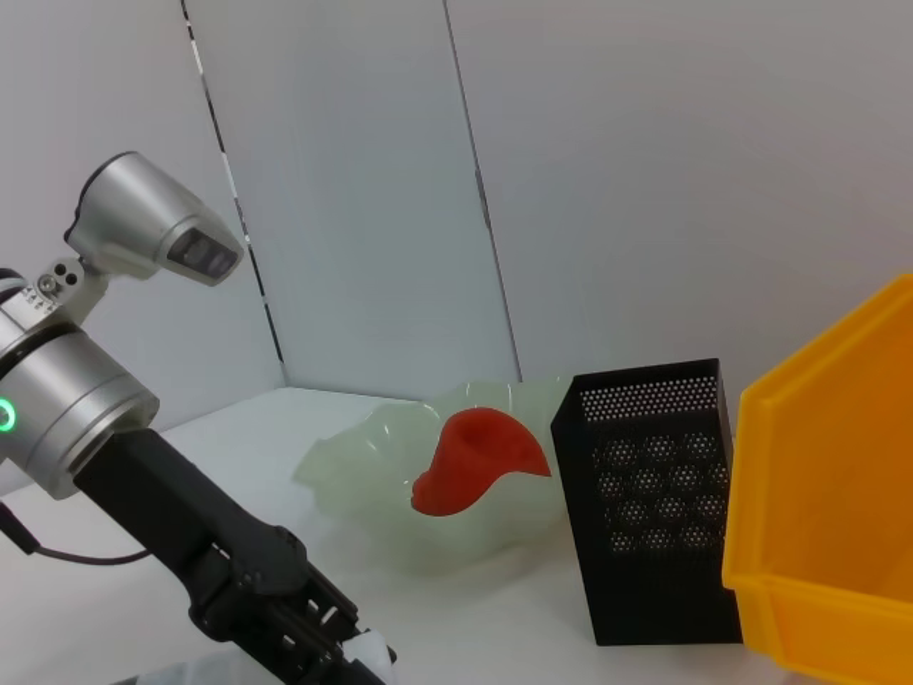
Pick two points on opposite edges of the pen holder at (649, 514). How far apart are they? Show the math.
Real span ≈ 12.8 cm
Edge pixels: (632, 368), (666, 644)
Span in pixels = √((666 − 632)² + (644 − 368)²) = 278 px
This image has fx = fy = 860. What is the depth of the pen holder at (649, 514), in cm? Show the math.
Depth = focal length × real span / span in pixels = 860 × 12.8 / 278 = 39.6 cm
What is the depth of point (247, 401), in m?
0.992
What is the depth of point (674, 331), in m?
0.597
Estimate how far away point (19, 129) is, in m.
0.835
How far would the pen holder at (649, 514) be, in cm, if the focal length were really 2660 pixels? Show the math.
Depth = focal length × real span / span in pixels = 2660 × 12.8 / 278 = 122.5 cm
